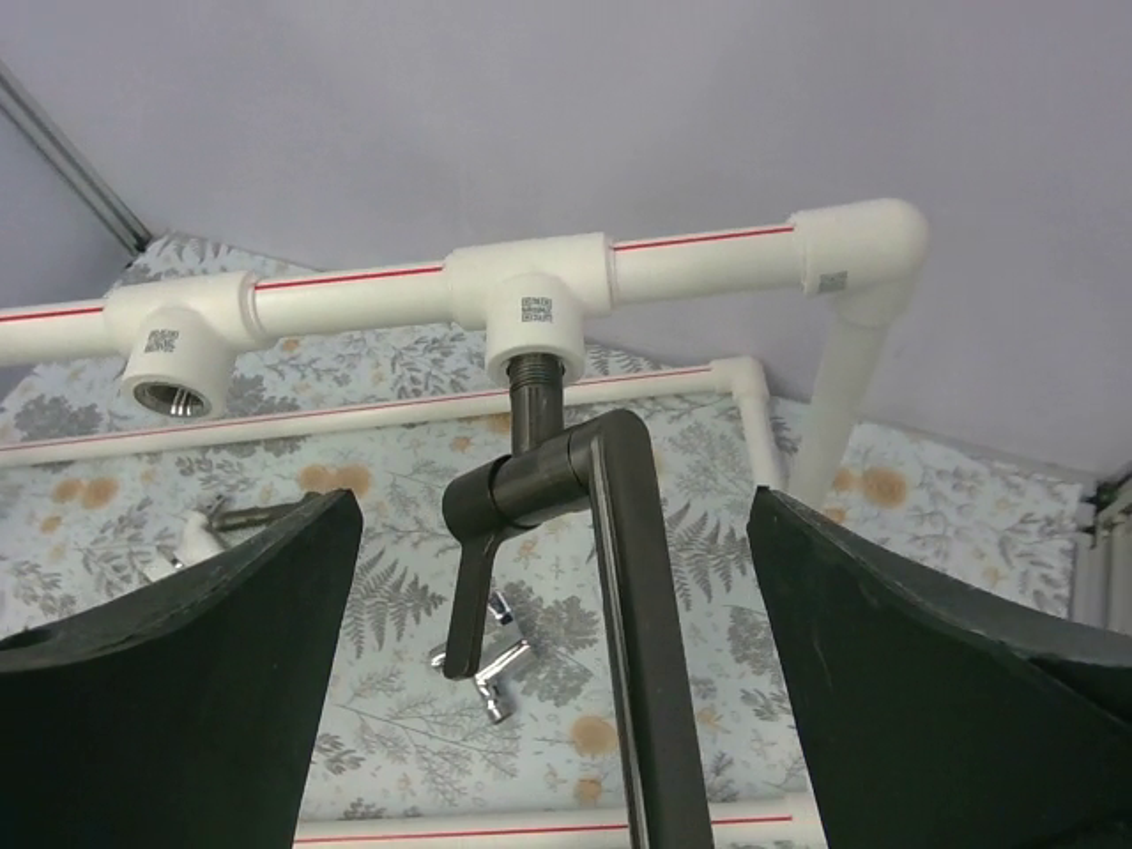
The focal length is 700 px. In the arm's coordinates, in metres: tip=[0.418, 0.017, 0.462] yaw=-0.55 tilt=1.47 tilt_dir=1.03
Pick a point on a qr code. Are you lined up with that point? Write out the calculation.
Qr code: at (163, 340)
Where the gripper would land, going straight down: (624, 775)
Error right in the picture ≈ -0.157 m
Error up in the picture ≈ 0.108 m
Picture right, in the arm's axes = (cos(yaw), sin(yaw)) = (cos(-0.55), sin(-0.55)) = (0.853, -0.523)
Picture up, in the arm's axes = (-sin(yaw), cos(yaw)) = (0.523, 0.853)
Move = error right · picture right + error up · picture up = -0.157 · (0.853, -0.523) + 0.108 · (0.523, 0.853) = (-0.077, 0.174) m
Target = tip + move = (0.418, 0.017) + (-0.077, 0.174) = (0.341, 0.191) m
Distance to move = √((-0.077)² + 0.174²) = 0.190 m
Lined up (within 0.02 m)? 0.190 ≥ 0.02, so no
